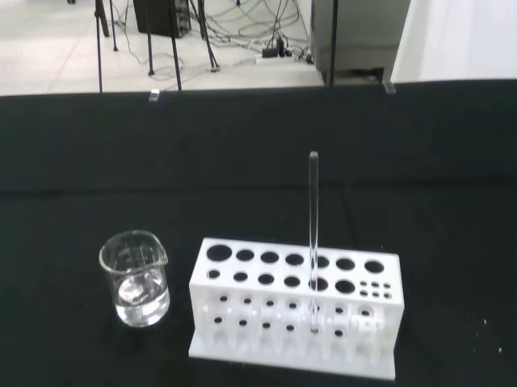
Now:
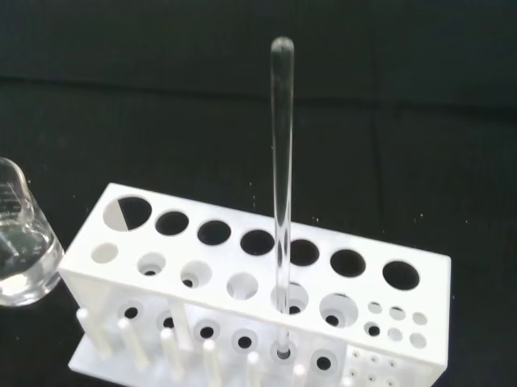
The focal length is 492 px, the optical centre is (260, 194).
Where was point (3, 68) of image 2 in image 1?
[89, 186]
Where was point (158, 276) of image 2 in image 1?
[246, 283]
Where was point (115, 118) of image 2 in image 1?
[175, 209]
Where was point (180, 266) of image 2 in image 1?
[257, 276]
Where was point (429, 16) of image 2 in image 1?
[367, 124]
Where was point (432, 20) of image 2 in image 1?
[369, 127]
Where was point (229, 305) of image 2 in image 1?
[288, 290]
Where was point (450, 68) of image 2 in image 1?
[385, 157]
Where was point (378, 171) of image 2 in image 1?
[351, 223]
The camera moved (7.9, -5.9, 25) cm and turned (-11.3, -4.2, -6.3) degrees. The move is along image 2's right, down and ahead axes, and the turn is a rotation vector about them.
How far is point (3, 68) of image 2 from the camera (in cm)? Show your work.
Same point in image 1: (89, 186)
Lens distortion: small
Corrected for the turn = (89, 186) rotated by (11.3, 4.2, 6.3) degrees = (132, 72)
Disparity in x = 132 - 3 = 129 px
Pixels from centre = 132 - 260 = -128 px
Depth = (focal length · move right - pixels from centre · move ahead) / disparity = (492 · 7.9 - (-128) · 25) / 129 = (3886.8 - (-3200)) / 129 = 7086.8 / 129 = 54.9 cm
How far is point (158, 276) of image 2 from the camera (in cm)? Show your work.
Same point in image 1: (246, 283)
Lens distortion: small
Corrected for the turn = (246, 283) rotated by (11.3, 4.2, 6.3) degrees = (278, 185)
Disparity in x = 278 - 158 = 120 px
Pixels from centre = 278 - 260 = 18 px
Depth = (focal length · move right - pixels from centre · move ahead) / disparity = (492 · 7.9 - 18 · 25) / 120 = (3886.8 - 450) / 120 = 3436.8 / 120 = 28.6 cm
